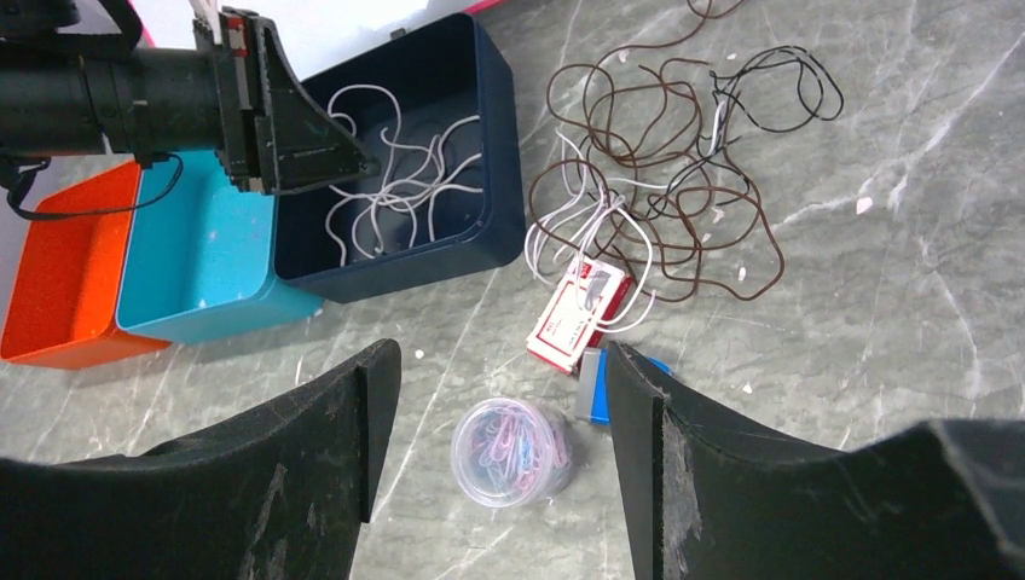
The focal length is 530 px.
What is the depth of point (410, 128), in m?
0.452
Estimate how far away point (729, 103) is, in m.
0.343
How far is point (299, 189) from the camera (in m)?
0.337
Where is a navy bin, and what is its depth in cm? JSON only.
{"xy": [442, 69], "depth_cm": 43.9}
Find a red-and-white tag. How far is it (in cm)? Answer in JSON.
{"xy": [563, 335], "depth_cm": 32.8}
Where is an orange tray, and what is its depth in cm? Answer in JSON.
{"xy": [65, 319], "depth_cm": 57.8}
